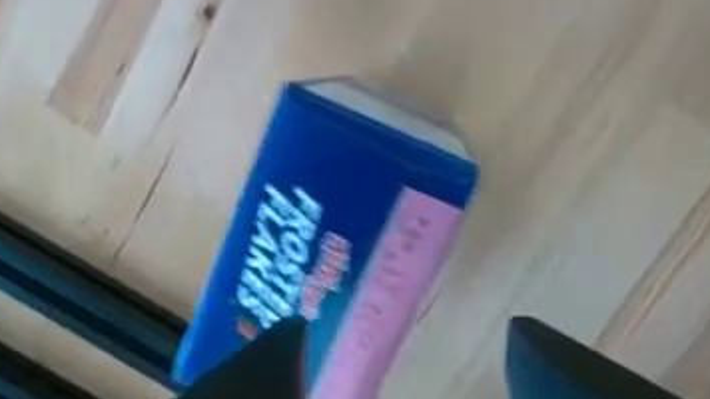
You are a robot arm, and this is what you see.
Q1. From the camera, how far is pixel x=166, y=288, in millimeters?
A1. 270

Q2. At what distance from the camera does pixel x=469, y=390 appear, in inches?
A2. 10.4

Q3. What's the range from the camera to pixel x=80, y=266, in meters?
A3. 0.271

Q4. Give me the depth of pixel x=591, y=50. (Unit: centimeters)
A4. 23.6

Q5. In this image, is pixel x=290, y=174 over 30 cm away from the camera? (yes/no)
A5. no

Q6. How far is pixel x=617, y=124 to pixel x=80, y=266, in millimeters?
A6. 222

